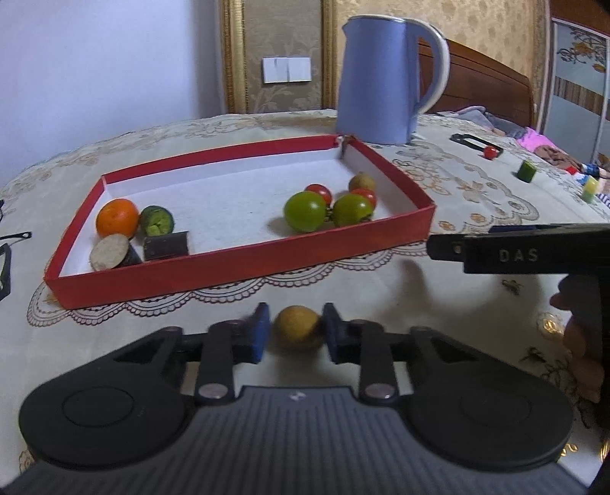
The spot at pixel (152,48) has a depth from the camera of 66 cm.
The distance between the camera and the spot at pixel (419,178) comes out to 33 cm.
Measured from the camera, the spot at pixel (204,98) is 83 cm away.
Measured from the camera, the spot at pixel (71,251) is 18 cm away.
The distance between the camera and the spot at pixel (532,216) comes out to 27 cm.
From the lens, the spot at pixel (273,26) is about 71 cm away.
